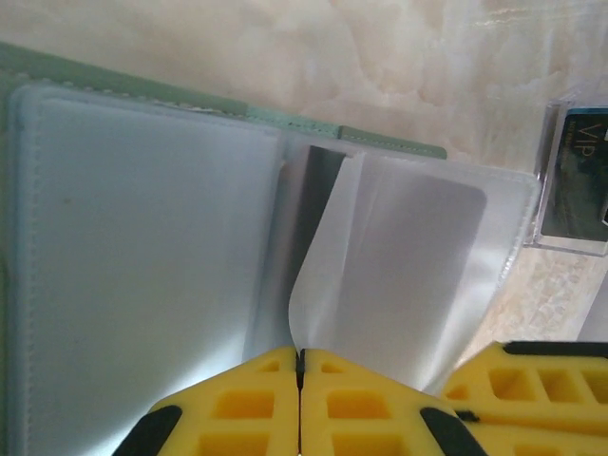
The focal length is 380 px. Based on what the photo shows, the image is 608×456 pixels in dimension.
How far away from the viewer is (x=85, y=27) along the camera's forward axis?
7.2 cm

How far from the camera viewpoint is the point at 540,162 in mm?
243

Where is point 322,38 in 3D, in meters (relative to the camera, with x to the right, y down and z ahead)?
(0.007, -0.056, 0.107)

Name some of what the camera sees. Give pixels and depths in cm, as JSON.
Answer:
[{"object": "green cover", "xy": [285, 120], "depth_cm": 10.8}]

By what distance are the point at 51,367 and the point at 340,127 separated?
10.4 centimetres

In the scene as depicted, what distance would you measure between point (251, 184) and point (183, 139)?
2.4 centimetres

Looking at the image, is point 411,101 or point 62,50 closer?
point 62,50

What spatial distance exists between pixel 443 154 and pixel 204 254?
118 millimetres

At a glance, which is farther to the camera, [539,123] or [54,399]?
[539,123]

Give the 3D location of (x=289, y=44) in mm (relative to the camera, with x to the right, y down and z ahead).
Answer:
(-2, -51, 101)

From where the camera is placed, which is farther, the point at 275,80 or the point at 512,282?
the point at 512,282

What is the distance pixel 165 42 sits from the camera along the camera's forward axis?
0.082 m

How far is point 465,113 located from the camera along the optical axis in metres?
0.168

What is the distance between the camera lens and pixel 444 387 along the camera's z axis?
0.102 metres

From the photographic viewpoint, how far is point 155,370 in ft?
0.349

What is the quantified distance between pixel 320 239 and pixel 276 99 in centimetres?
4.4

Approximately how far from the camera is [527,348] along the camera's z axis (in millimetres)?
110

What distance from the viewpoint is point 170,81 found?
0.085 m
